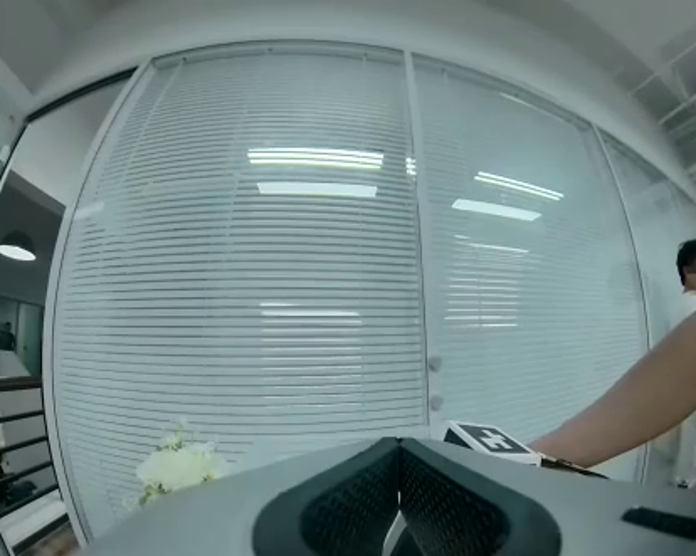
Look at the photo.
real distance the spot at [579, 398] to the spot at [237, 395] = 104.5 cm
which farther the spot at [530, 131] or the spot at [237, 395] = the spot at [530, 131]
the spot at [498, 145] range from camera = 80.2 cm
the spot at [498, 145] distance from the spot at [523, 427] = 98.7 cm
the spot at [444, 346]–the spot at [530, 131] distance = 99.4 cm
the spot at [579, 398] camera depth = 56.9 cm
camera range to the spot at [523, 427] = 54.9 cm
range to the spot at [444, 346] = 60.5 cm
